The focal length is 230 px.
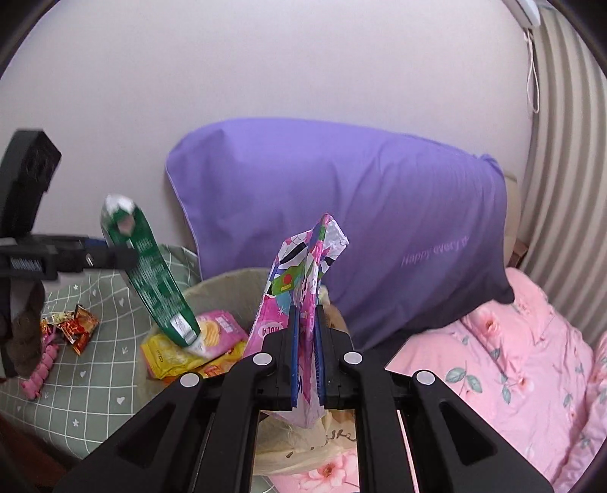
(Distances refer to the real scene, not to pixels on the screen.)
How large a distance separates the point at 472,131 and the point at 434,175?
1.462ft

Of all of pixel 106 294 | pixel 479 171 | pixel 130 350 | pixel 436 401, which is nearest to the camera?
pixel 436 401

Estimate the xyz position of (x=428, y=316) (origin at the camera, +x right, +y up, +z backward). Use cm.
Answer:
(35.8, -17.4, -59.1)

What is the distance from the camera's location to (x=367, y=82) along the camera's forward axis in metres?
0.420

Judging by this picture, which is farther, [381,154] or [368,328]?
[368,328]

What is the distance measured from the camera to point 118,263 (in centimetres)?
12.9

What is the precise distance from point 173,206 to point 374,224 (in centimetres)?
39.1

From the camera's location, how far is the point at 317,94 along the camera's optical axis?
403 mm

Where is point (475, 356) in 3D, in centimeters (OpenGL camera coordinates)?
(49.8, -29.2, -49.8)

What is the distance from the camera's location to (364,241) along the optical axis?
0.420 metres

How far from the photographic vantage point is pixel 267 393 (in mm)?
66

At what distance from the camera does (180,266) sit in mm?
422

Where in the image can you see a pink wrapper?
(303,272)

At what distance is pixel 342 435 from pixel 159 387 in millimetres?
201

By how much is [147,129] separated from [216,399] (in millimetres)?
456

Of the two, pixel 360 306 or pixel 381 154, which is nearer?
pixel 381 154

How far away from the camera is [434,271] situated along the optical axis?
20.80 inches

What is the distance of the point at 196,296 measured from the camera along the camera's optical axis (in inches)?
10.46
